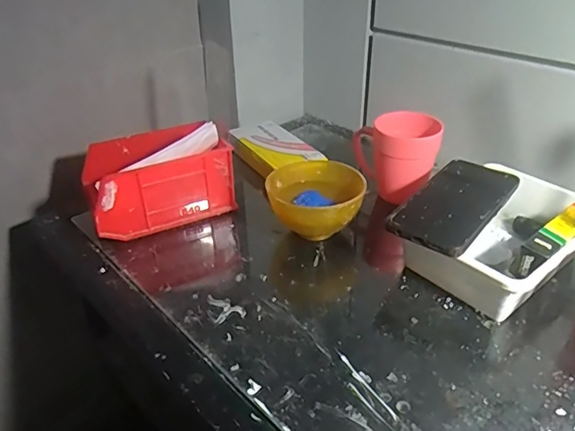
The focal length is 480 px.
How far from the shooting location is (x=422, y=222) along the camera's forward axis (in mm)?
458

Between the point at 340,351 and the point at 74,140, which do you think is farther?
the point at 74,140

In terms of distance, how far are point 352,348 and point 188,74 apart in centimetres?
53.2

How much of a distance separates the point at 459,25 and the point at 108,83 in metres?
0.522

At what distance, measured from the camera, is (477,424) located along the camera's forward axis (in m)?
0.362

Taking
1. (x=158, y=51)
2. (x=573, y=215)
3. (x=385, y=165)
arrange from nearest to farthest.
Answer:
1. (x=573, y=215)
2. (x=385, y=165)
3. (x=158, y=51)

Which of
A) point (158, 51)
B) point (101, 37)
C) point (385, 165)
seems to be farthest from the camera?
point (158, 51)

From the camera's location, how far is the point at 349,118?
800 millimetres

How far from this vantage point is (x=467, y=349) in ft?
1.380

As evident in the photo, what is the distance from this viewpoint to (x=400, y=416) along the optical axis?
0.370m

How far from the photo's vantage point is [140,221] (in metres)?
0.553

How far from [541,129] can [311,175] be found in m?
0.291

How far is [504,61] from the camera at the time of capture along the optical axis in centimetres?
60.2

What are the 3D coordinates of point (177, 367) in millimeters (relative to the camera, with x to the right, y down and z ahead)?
(-94, 130, 414)

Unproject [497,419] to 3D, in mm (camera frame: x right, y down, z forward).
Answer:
(159, 154, 366)

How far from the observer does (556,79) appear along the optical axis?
1.853 ft

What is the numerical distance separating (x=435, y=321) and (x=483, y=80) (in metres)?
0.352

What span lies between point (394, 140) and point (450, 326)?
22.8 cm

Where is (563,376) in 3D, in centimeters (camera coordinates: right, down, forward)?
(22.6, 13.2, 39.6)

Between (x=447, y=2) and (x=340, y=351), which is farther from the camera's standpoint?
(x=447, y=2)

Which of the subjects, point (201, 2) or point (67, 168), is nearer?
point (67, 168)

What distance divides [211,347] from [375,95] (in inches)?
19.61

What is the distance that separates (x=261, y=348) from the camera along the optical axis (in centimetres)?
42.5
